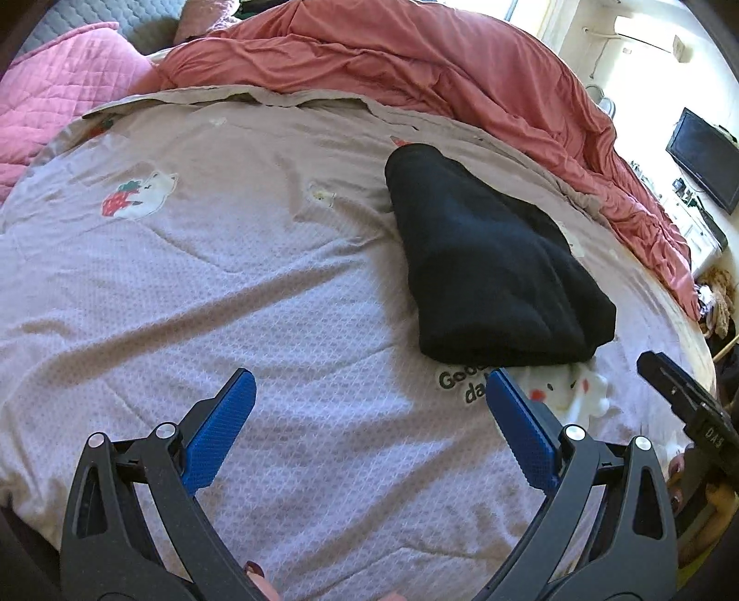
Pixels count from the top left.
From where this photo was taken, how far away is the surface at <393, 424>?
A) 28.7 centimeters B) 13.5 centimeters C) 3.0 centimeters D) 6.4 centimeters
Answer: B)
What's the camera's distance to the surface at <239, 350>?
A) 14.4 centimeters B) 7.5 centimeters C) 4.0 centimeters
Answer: A)
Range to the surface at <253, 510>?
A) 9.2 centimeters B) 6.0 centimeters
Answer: A)
